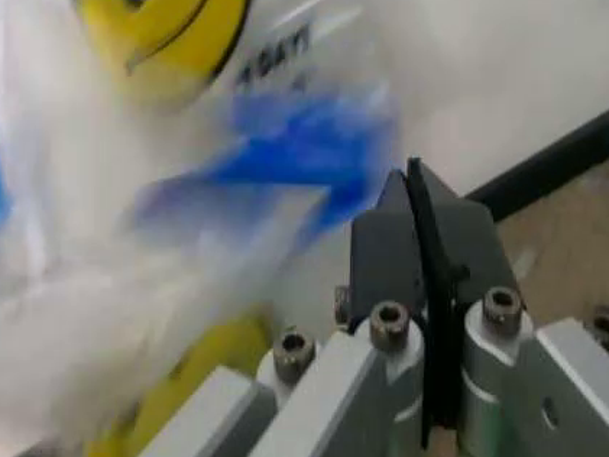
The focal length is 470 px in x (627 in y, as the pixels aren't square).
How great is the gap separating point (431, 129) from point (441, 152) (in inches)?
1.09

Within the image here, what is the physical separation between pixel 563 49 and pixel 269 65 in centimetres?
29.0

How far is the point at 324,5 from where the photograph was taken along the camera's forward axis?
40.2cm

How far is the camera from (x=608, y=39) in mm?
426

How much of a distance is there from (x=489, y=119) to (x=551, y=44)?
8.3 centimetres

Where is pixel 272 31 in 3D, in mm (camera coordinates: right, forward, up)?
(-28, 420, 133)

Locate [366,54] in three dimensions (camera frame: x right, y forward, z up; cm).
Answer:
(5.7, 42.1, 12.0)

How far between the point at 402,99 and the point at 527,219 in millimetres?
193

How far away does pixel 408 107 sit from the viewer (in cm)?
47.4

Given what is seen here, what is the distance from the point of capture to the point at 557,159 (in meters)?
0.50

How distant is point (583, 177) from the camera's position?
50.3 cm

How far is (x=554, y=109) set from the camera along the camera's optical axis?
1.547 feet

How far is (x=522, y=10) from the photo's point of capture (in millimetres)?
416

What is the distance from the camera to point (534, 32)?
1.397 feet

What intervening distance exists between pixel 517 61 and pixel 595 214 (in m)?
0.16

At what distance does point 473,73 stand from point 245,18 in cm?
22.6

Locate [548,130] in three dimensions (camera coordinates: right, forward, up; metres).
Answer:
(0.269, 0.485, 0.080)

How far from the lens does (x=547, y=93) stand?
0.46 m
